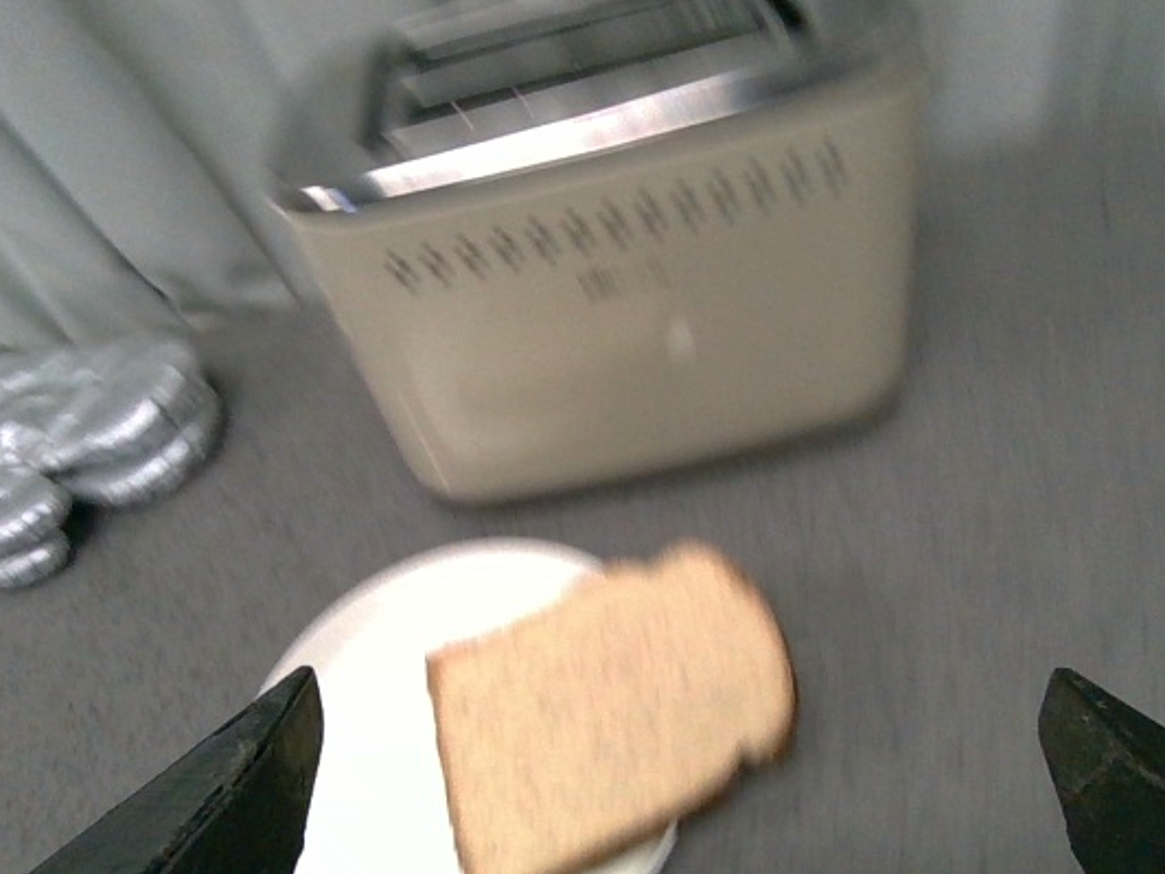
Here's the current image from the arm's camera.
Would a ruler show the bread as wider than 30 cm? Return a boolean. False
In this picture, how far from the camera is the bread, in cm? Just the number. 31.9
